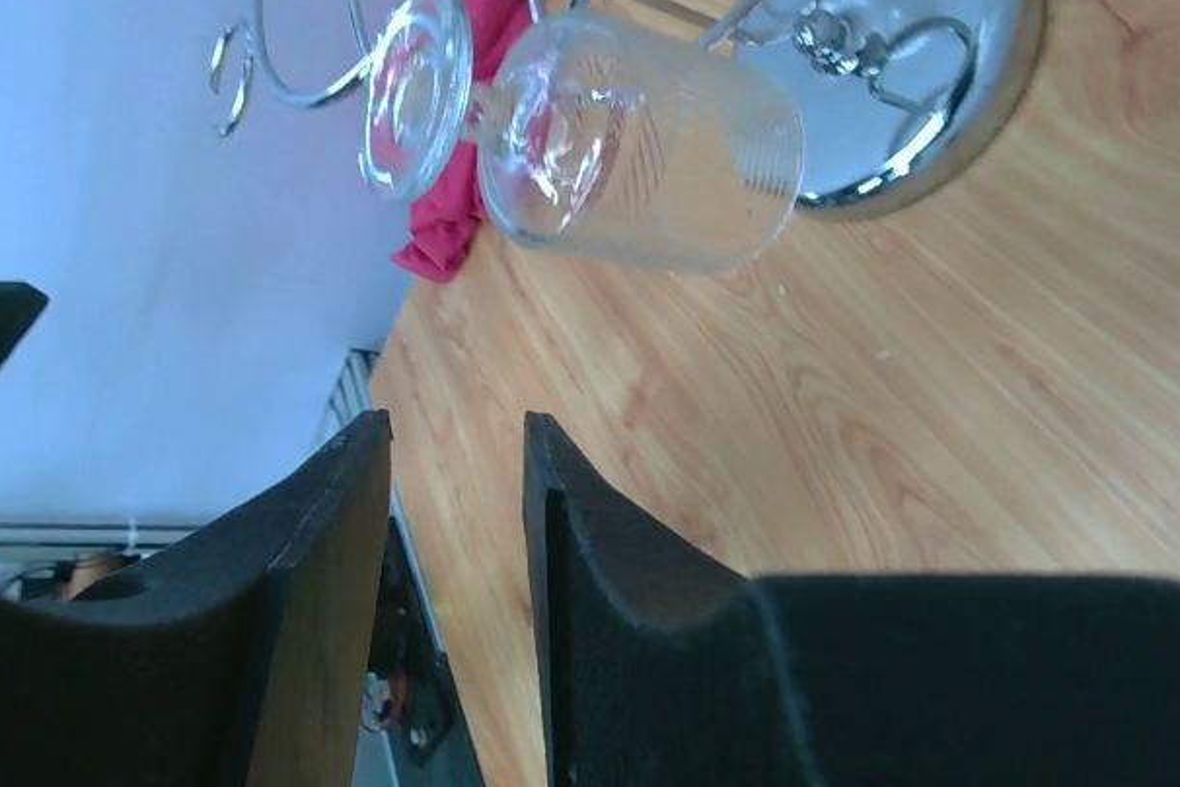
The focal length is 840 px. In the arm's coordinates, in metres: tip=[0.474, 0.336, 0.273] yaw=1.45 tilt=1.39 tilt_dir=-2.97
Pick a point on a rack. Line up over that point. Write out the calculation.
Rack: at (935, 115)
Going straight down, the gripper lands at: (1106, 518)
Error right in the picture ≈ -0.015 m
Error up in the picture ≈ 0.153 m
Picture right, in the arm's axes = (cos(yaw), sin(yaw)) = (cos(1.45), sin(1.45)) = (0.121, 0.993)
Picture up, in the arm's axes = (-sin(yaw), cos(yaw)) = (-0.993, 0.121)
Move = error right · picture right + error up · picture up = -0.015 · (0.121, 0.993) + 0.153 · (-0.993, 0.121) = (-0.154, 0.004) m
Goal = tip + move = (0.474, 0.336) + (-0.154, 0.004) = (0.320, 0.340) m
Length of the move = √((-0.154)² + 0.004²) = 0.154 m
Lined up to begin with (within 0.02 m)? 0.154 ≥ 0.02, so no
